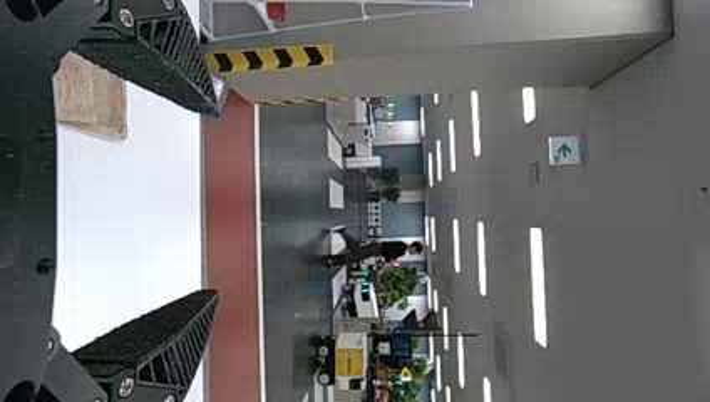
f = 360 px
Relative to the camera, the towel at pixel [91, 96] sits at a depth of 36 cm.
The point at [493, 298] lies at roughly 578 cm from the camera.
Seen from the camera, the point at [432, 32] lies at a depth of 208 cm.
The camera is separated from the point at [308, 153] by 525 cm.
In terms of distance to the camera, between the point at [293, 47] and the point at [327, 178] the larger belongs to the point at [327, 178].
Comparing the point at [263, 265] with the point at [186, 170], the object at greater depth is the point at [263, 265].
